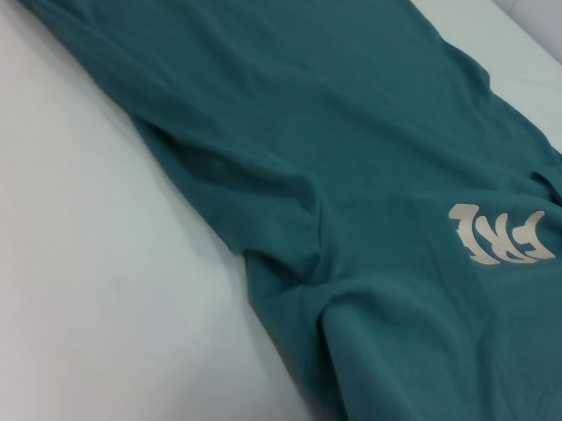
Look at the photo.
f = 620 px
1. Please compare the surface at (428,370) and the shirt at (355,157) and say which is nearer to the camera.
surface at (428,370)
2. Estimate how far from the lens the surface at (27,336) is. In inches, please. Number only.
8.8
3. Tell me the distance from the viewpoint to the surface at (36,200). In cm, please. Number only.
26.9
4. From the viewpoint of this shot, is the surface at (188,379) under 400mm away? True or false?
true
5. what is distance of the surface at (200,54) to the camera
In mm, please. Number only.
421
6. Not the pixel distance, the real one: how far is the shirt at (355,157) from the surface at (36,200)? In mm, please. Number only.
220
